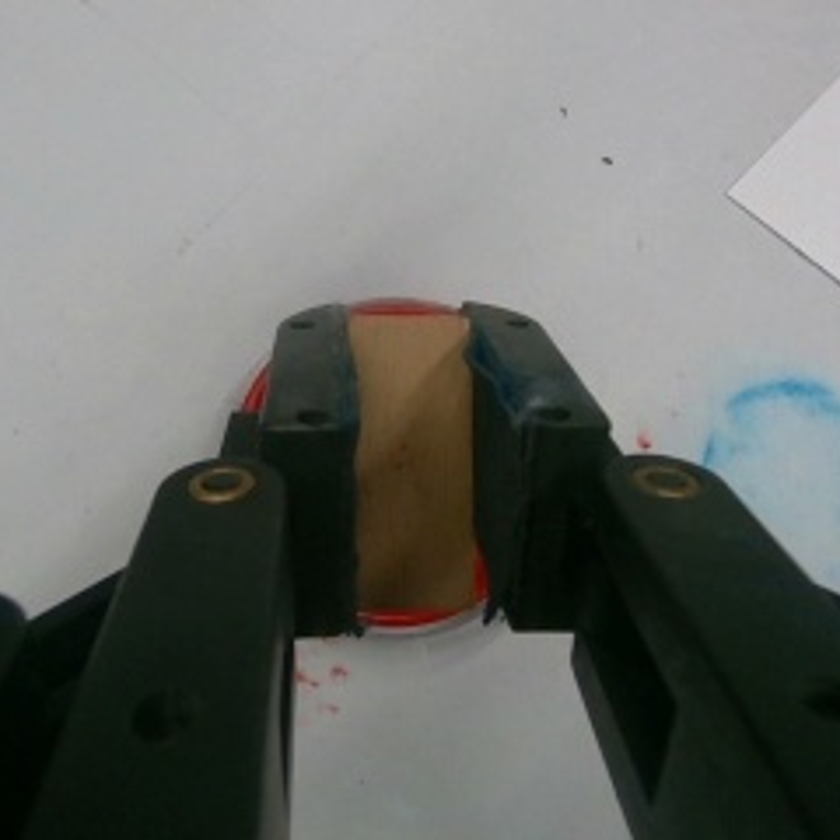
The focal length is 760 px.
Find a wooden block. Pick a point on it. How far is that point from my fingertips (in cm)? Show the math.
Where the fingertips would meet: at (398, 387), depth ≈ 10.8 cm
Wooden block: at (411, 463), depth ≈ 10.2 cm
Ahead = object depth - fingertip depth = 10.2 - 10.8 = -0.6 cm
Right of the fingertips ≈ 0.2 cm
Down from the fingertips ≈ 1.0 cm
Straight-line distance = √(ahead² + right² + down²) = √((-0.6)² + 0.2² + 1.0²) = 1.2 cm
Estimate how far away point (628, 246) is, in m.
0.20
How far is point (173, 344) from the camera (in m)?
0.20
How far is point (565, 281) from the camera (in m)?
0.20
